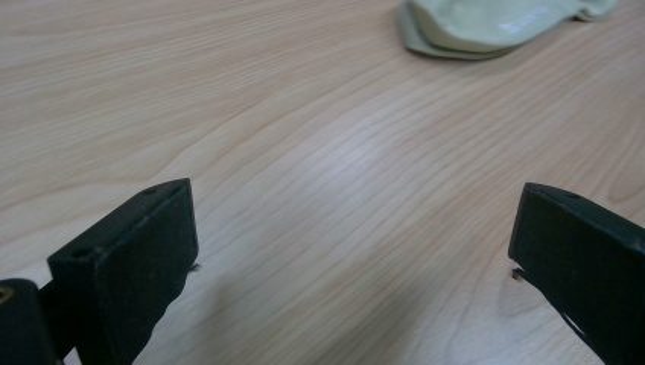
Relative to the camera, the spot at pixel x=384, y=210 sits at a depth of thirteen centimetres.
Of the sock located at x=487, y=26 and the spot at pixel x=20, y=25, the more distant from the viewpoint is the sock located at x=487, y=26.
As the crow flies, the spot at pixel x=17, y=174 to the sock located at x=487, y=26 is twenty-five centimetres.
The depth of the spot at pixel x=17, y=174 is twelve centimetres.
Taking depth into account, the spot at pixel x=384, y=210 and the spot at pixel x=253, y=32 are thirteen centimetres apart.
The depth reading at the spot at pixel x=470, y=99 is eighteen centimetres.
